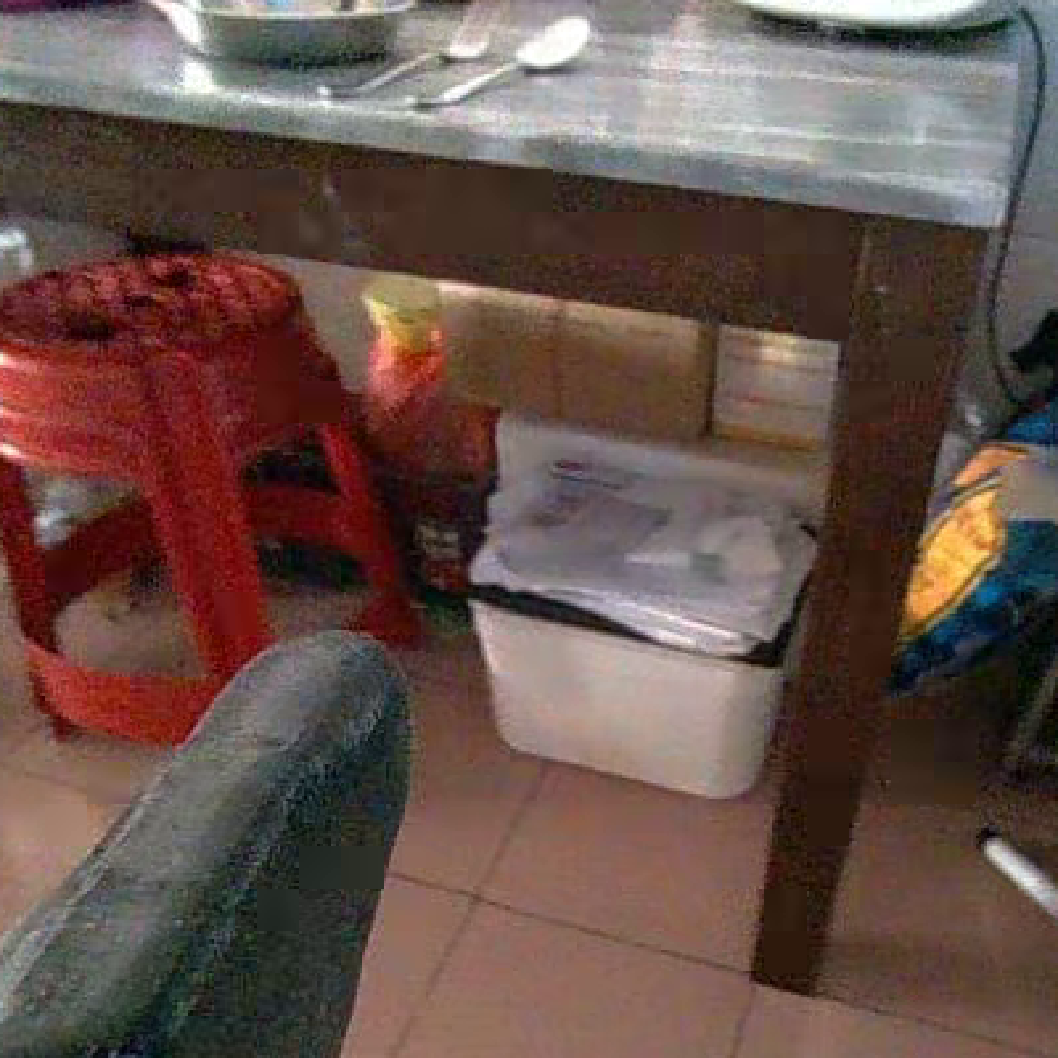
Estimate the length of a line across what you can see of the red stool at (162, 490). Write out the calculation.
Physical size ≈ 34.5 cm
Endpoints: (1, 542), (349, 432)
Size in the image = √((349 - 1)² + (542 - 432)²) = 365 px
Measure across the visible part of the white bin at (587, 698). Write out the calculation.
Physical size ≈ 30.0 cm
Endpoints: (489, 677), (768, 737)
Size in the image = √((768 - 489)² + (737 - 677)²) = 285 px
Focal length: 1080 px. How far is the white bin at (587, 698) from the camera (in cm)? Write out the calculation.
Distance from the camera = focal length × physical size / size in the image = 1080 × 30.0 / 285 = 113.7 cm
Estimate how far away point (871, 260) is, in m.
0.55
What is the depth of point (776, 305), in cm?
58.9
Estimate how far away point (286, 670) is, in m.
0.09
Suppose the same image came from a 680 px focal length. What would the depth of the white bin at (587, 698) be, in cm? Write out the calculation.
Distance from the camera = focal length × physical size / size in the image = 680 × 30.0 / 285 = 71.6 cm
